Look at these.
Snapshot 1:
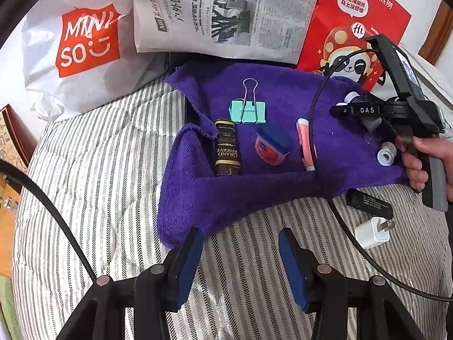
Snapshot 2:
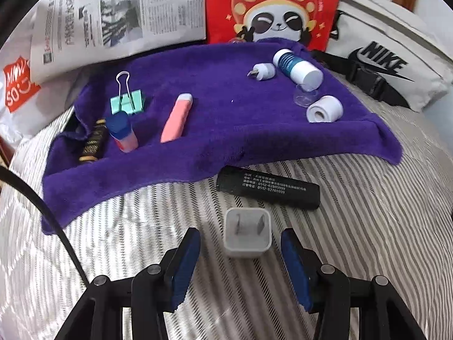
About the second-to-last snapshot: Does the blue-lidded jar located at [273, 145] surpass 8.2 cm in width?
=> no
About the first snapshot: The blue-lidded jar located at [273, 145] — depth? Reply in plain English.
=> The depth of the blue-lidded jar located at [273, 145] is 17.0 cm.
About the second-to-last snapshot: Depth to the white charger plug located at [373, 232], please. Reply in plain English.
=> The white charger plug located at [373, 232] lies at roughly 14.6 cm from the camera.
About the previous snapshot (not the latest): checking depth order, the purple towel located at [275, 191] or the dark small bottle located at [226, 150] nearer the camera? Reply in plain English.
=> Depth-wise, of the purple towel located at [275, 191] and the dark small bottle located at [226, 150], the nearer is the purple towel.
